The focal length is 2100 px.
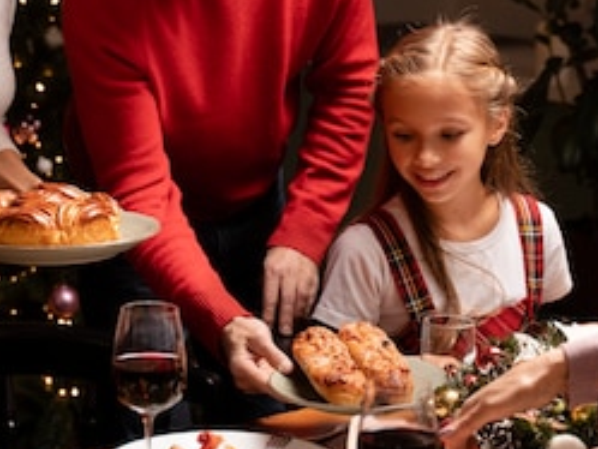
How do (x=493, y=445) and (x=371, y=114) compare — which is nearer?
(x=493, y=445)

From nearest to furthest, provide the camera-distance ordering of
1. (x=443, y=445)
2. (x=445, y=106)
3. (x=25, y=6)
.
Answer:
1. (x=443, y=445)
2. (x=445, y=106)
3. (x=25, y=6)

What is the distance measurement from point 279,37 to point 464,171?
1.26 ft

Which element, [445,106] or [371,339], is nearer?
[371,339]

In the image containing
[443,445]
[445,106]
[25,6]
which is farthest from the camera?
[25,6]

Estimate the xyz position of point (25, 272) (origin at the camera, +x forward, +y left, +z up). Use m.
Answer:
(4.68, 0.61, -0.11)

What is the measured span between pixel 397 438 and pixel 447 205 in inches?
50.8

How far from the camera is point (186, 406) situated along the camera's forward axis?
3189 millimetres

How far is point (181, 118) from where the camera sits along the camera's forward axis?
344 centimetres

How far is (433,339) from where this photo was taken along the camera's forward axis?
2.61 meters

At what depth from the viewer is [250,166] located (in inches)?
139

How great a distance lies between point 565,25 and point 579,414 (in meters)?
3.10

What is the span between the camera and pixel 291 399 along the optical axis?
2.67 meters

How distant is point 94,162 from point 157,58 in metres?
0.20

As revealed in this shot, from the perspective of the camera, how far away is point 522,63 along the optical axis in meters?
6.42

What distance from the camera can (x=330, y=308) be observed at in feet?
10.8

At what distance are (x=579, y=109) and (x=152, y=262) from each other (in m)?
2.34

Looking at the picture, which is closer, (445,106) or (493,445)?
(493,445)

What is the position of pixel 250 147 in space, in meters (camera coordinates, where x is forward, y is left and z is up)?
(3.50, 0.08, 0.13)

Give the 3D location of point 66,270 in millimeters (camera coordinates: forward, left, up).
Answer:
(4814, 535, -105)

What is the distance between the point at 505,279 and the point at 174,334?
3.46 feet

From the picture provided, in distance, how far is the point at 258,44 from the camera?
3443 mm

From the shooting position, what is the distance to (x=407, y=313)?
10.9 feet
